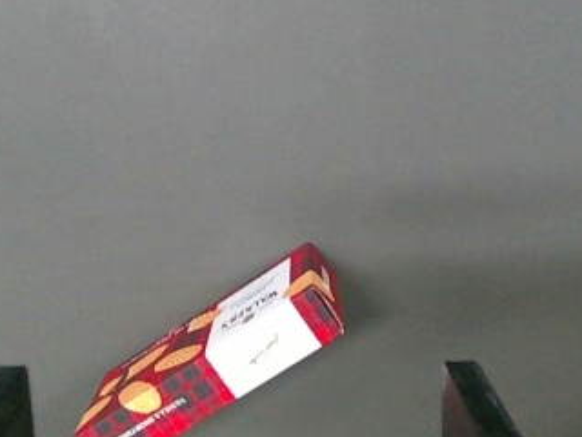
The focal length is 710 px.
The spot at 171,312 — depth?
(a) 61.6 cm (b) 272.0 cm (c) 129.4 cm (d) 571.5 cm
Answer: (a)
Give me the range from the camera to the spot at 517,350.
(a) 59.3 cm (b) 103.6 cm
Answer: (a)
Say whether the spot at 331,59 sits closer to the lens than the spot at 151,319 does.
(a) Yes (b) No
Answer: (a)
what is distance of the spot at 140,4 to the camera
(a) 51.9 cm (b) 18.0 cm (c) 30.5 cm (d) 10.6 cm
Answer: (a)
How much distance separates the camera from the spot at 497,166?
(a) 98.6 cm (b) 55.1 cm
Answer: (b)
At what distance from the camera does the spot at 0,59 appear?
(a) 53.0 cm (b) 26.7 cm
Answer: (a)
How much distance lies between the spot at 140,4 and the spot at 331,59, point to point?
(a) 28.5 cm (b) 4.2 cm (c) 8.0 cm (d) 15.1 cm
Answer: (d)
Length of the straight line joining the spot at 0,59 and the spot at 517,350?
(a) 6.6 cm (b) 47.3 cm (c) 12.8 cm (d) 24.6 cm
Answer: (b)
